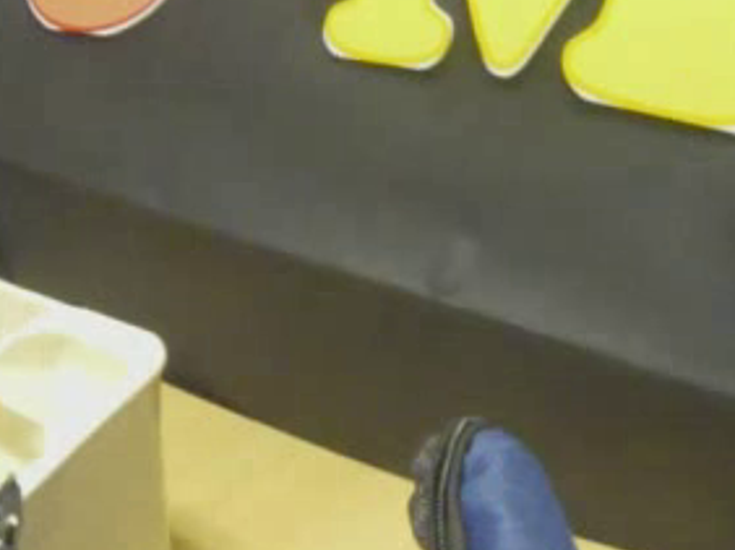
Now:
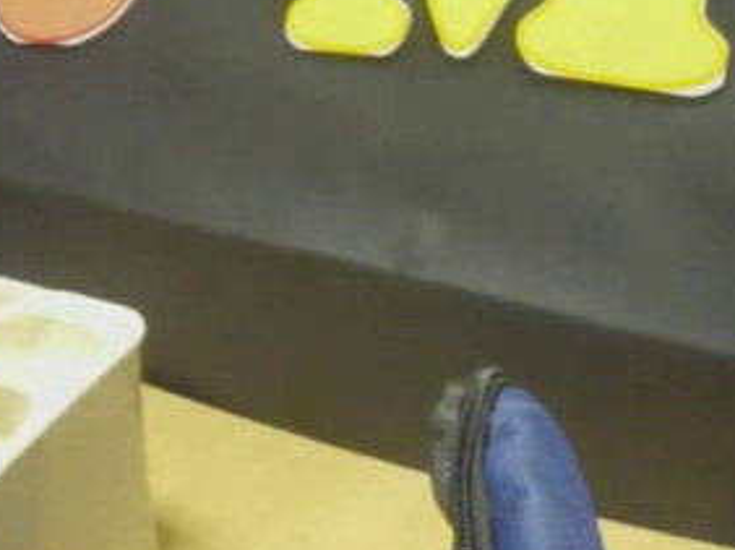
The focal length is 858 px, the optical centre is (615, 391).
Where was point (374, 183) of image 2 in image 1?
[409, 201]
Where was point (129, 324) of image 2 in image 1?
[149, 349]
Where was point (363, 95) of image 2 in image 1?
[401, 109]
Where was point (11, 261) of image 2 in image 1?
[36, 262]
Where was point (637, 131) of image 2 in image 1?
[683, 166]
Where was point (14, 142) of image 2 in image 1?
[44, 131]
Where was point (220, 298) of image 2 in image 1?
[249, 310]
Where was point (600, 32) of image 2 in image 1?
[650, 60]
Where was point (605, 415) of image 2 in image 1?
[627, 455]
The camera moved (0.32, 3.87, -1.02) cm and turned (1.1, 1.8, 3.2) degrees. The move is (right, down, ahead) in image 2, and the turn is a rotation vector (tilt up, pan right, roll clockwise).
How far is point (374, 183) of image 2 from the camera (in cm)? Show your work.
Match in image 1: (409, 201)
Lens distortion: too large to triangulate
Estimated depth ≈ 59.1 cm
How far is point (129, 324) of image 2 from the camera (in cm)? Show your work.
Match in image 1: (149, 349)
Lens distortion: too large to triangulate
Estimated depth ≈ 41.2 cm
